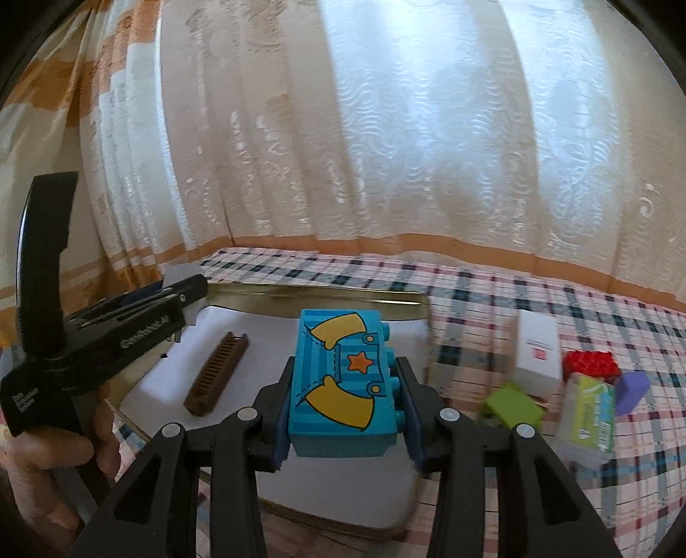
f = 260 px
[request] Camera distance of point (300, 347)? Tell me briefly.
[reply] Point (300, 347) sits 10.9 cm from the camera.
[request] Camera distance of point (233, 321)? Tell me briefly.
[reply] Point (233, 321) sits 29.9 cm from the camera.
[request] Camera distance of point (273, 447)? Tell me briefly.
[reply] Point (273, 447) sits 6.8 cm from the camera.
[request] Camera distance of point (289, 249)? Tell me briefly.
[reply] Point (289, 249) sits 50.1 cm from the camera.
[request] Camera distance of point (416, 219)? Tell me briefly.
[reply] Point (416, 219) sits 38.8 cm from the camera.
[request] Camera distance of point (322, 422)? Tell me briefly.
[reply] Point (322, 422) sits 8.4 cm from the camera.
